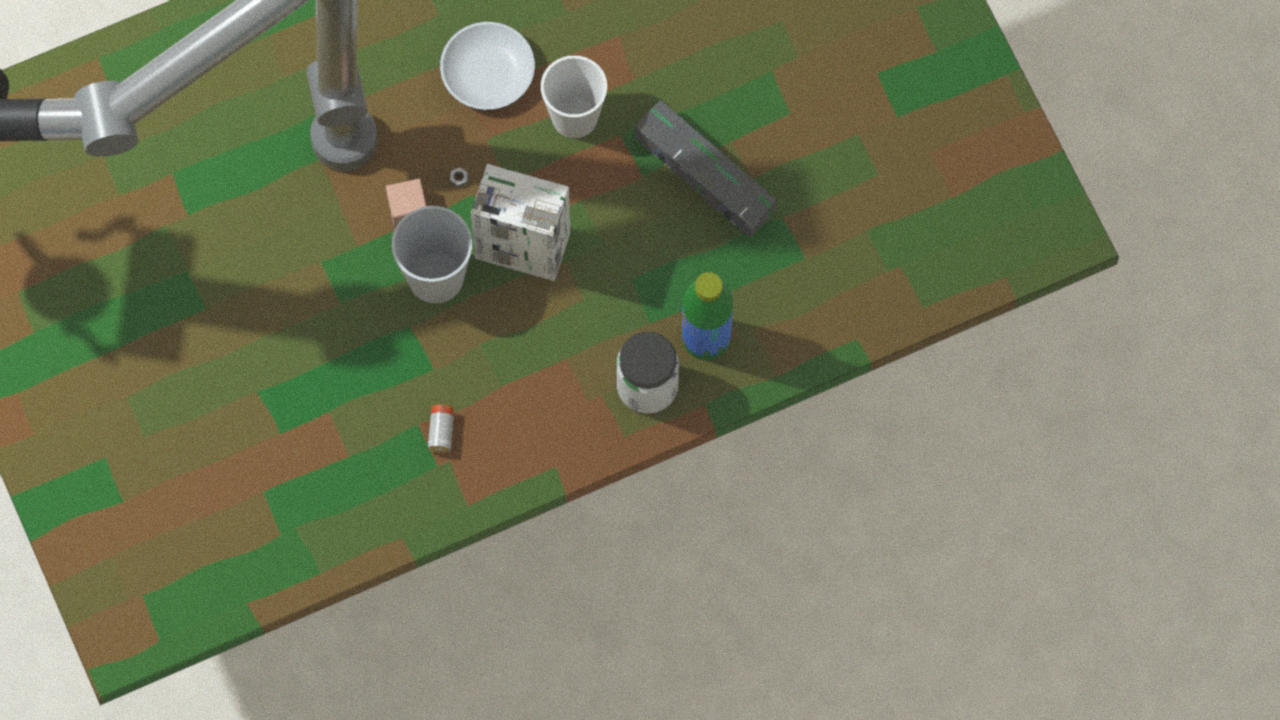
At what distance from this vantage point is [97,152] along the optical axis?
16.598 feet

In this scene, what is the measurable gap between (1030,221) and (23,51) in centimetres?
160.8

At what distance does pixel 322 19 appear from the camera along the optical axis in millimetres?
5096

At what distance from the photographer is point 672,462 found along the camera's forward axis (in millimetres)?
6182

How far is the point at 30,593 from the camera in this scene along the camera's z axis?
612.2cm

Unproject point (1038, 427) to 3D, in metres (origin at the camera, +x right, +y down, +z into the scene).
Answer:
(0.527, 0.089, 6.199)

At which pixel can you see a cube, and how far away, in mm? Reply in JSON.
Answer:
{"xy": [404, 199], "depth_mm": 5412}

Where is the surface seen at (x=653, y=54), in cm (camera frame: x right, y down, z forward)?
(1.6, -36.0, 551.5)

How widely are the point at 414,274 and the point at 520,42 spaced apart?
0.309 m

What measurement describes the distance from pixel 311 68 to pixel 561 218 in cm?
33.1

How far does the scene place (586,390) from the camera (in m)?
5.380

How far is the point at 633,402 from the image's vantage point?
210.25 inches

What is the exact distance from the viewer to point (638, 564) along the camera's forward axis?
6.137 metres

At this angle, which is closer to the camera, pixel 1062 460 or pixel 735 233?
pixel 735 233

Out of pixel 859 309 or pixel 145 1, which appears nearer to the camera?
pixel 859 309

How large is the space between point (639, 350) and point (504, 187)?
24.0 cm

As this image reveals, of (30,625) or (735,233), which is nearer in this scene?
(735,233)

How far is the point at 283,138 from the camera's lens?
215.73 inches
